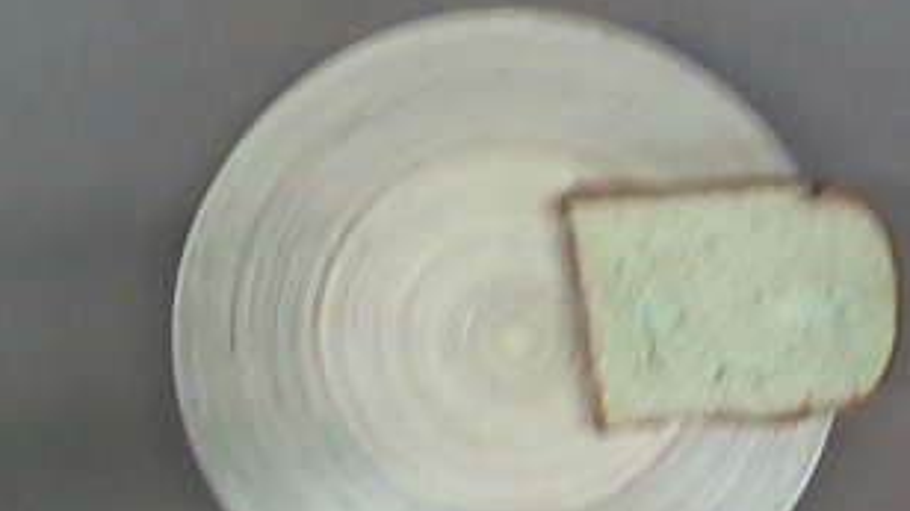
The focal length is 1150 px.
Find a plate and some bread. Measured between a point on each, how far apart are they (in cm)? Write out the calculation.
Plate: pixel (379, 367), depth ≈ 54.9 cm
Bread: pixel (734, 299), depth ≈ 50.8 cm
Difference in the image plane ≈ 16.7 cm
Depth difference = 54.9 − 50.8 = 4.1 cm
Total distance = √(difference in the image plane² + depth difference²) = √(16.7² + 4.1²) = 17.2 cm
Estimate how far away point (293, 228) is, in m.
0.523
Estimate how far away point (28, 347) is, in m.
0.551
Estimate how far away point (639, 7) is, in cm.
52.9
